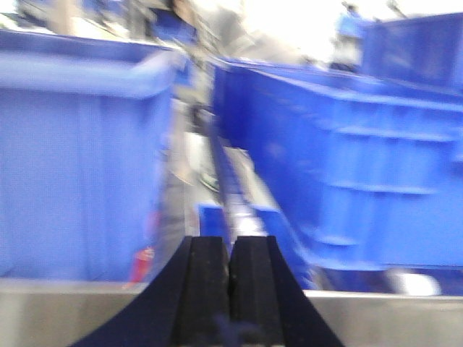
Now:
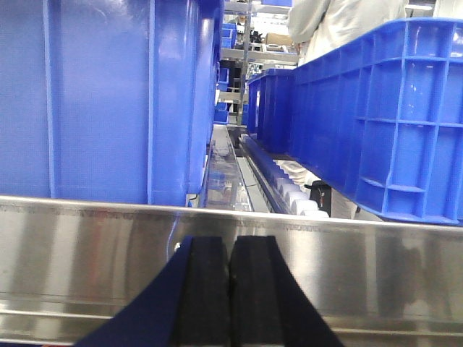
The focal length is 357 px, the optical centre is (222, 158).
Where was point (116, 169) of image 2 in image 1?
[62, 247]
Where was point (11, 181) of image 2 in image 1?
out of view
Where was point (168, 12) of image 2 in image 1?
[109, 107]
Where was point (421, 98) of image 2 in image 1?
[351, 164]
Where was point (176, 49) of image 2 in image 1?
[119, 139]
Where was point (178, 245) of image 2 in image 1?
hidden
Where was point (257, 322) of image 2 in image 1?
on the gripper
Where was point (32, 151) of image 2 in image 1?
out of view
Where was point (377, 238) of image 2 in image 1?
hidden
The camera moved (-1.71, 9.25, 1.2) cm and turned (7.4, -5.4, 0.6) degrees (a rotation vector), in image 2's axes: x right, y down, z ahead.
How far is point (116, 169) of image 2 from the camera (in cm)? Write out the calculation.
Match in image 1: (62, 247)
Lens distortion: small
With the camera's turn undone = (62, 247) rotated by (-7.4, 5.4, -0.6) degrees = (96, 295)
Disparity in y = 295 - 169 = 126 px
Pixels from centre = 295 - 158 = 137 px
Depth = (focal length * move down - pixels from centre * move ahead) / disparity = (357 * 9.25 - 137 * 1.2) / 126 = (3302.25 - 164.4) / 126 = 3137.85 / 126 = 24.9 cm
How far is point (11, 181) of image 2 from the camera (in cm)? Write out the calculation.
Match in image 1: out of view, so can't triangulate
Estimated depth ≈ 24.5 cm
